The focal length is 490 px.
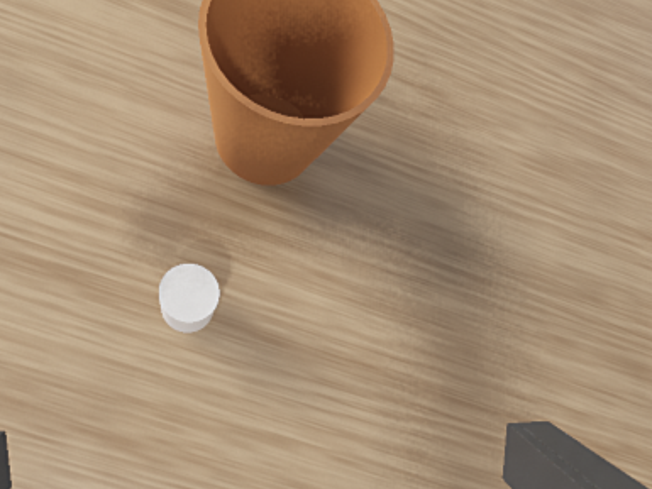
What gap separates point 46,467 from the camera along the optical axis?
0.646 ft

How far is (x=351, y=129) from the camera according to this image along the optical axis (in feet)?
0.972

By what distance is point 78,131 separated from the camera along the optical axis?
24.9 cm

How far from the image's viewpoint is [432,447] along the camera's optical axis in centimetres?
25.2

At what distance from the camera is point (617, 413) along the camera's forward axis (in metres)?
0.289

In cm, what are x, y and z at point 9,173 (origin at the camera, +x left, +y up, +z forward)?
(15.8, 3.6, 23.2)

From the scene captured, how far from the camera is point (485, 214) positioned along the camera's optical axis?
30.5 cm

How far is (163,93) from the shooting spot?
10.60 inches

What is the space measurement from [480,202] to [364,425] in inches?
5.82

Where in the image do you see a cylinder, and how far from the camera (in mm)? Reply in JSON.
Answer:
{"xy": [188, 296], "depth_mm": 206}

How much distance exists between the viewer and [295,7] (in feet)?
0.778

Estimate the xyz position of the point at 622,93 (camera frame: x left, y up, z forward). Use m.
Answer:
(-0.192, 0.097, 0.364)

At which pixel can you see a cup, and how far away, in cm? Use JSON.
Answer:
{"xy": [288, 60], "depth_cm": 26.2}
